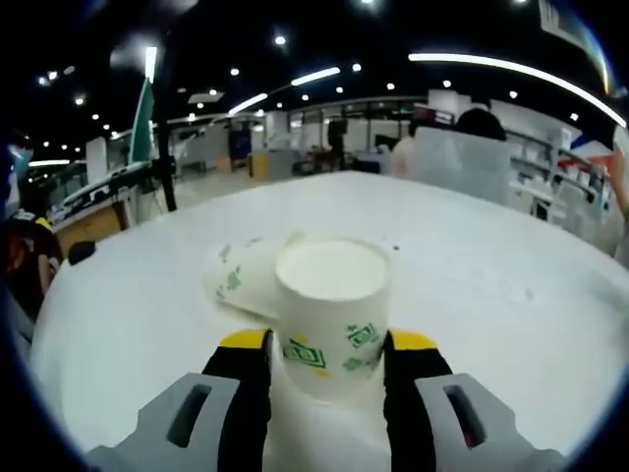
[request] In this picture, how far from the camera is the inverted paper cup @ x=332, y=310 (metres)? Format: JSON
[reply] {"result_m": 0.07}
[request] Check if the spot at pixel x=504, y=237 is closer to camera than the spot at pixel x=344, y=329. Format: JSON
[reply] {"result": false}
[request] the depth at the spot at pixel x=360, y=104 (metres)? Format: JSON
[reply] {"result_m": 4.73}
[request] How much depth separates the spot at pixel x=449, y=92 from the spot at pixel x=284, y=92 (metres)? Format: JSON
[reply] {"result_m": 1.50}
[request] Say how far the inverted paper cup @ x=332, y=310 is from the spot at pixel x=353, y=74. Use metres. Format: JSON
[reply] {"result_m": 5.40}
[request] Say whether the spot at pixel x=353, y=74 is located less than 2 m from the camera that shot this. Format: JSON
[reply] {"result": false}
